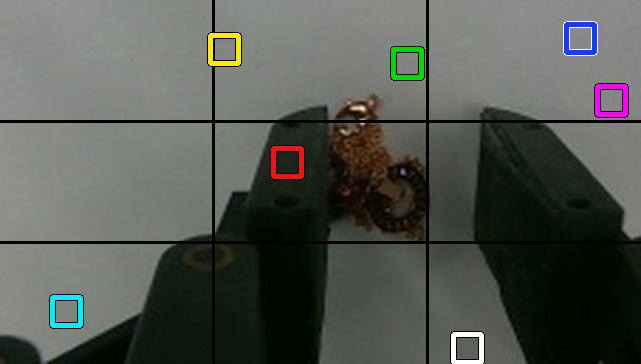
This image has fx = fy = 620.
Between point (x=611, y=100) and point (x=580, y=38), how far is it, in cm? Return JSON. {"answer_cm": 1.2}
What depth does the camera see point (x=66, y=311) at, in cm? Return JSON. {"answer_cm": 12.0}
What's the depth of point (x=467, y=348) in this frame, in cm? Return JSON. {"answer_cm": 11.6}
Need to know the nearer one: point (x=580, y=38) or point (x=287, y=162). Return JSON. {"answer": "point (x=287, y=162)"}
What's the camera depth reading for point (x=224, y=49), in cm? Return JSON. {"answer_cm": 10.9}
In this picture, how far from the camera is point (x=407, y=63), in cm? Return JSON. {"answer_cm": 10.7}
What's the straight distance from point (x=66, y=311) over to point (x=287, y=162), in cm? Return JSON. {"answer_cm": 6.6}
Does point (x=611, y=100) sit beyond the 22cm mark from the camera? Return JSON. {"answer": false}
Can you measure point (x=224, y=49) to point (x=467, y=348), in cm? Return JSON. {"answer_cm": 7.1}
